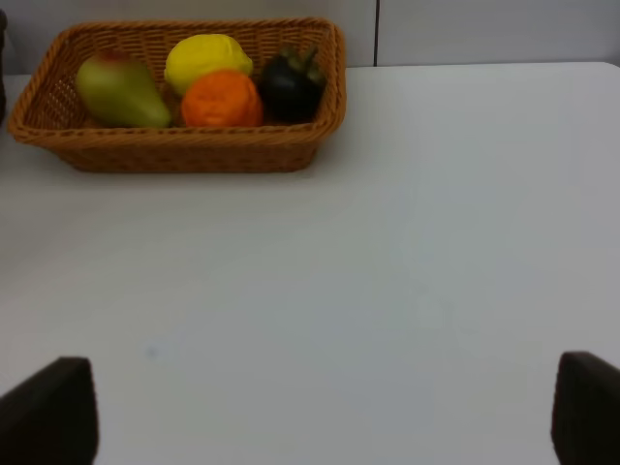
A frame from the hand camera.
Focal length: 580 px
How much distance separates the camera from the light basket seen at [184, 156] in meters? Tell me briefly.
The light basket seen at [184, 156] sits about 0.522 m away.

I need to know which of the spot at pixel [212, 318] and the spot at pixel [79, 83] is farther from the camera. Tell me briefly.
The spot at pixel [79, 83], by depth.

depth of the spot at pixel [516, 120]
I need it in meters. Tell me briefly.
0.588 m from the camera.

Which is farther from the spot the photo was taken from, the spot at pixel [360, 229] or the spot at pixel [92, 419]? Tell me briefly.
The spot at pixel [360, 229] is the farther one.

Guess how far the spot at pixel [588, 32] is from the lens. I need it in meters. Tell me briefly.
0.632 m.

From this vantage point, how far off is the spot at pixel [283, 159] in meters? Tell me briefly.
0.526 m from the camera.

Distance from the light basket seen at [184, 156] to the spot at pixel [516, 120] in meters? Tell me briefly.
roughly 0.328 m

